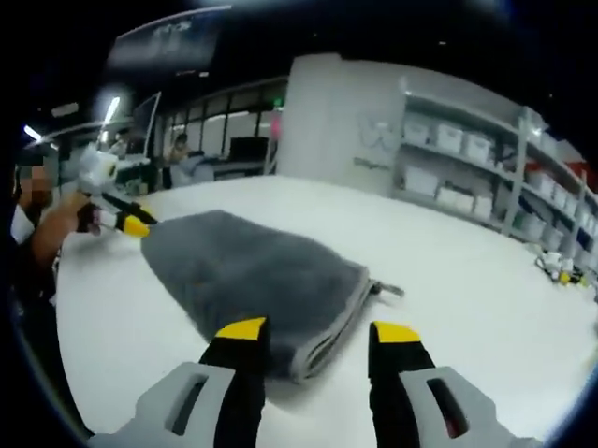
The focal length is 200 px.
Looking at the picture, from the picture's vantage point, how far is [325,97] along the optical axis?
2.440m

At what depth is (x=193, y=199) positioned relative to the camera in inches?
21.82

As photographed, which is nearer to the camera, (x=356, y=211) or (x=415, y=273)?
(x=415, y=273)

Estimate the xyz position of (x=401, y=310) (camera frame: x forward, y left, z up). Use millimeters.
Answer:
(196, -121, -103)

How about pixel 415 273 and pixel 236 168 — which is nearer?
pixel 415 273

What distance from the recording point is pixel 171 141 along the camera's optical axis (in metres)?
4.989

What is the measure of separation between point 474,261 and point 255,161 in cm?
288.4

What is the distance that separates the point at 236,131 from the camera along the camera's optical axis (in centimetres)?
397.4

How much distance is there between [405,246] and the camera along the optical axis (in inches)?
15.05

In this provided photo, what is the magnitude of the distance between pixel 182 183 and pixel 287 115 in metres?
1.827

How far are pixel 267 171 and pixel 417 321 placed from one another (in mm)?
2986

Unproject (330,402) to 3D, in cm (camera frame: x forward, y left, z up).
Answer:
(9.7, -2.0, -12.8)

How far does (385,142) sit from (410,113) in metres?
0.571

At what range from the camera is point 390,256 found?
1.081ft

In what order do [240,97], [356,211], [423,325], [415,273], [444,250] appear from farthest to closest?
[240,97]
[356,211]
[444,250]
[415,273]
[423,325]

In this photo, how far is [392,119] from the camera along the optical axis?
2209mm

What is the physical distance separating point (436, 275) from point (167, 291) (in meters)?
0.404

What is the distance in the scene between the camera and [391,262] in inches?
12.20

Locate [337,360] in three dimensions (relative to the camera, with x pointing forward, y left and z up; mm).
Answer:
(136, -31, -115)

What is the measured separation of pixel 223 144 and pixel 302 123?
243.4 cm

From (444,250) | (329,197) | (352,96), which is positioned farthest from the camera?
(352,96)

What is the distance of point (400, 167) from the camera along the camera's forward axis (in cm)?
232.0

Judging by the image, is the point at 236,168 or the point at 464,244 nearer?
the point at 464,244
